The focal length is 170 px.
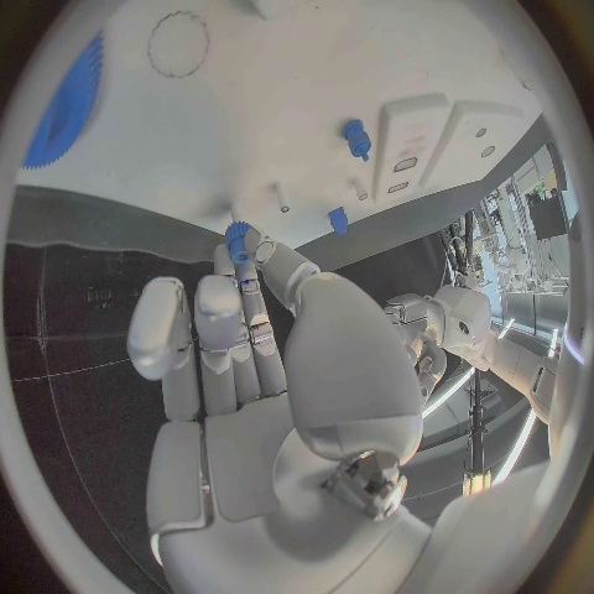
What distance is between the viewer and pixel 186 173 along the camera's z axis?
8.1 centimetres

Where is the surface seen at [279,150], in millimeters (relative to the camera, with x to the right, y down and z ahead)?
(-9, -76, 92)

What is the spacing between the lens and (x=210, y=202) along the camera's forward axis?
0.116m

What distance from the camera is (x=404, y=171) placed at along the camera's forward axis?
0.121m

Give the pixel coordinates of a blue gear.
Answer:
(62, 104)

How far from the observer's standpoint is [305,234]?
0.241 metres

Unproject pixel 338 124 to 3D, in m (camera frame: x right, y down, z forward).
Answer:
(0.029, -0.086, 0.081)

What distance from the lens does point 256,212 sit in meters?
0.152

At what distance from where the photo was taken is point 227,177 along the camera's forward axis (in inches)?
3.92

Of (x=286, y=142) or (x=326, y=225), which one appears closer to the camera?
(x=286, y=142)

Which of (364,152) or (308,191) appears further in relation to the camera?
(308,191)

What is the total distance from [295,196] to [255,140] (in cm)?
7.0

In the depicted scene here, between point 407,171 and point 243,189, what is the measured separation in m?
0.153

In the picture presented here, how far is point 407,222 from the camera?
30.2cm

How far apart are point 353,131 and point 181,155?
104 mm

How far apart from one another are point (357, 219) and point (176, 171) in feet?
0.769

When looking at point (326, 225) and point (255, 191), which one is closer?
point (255, 191)

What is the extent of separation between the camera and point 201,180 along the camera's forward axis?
91 mm
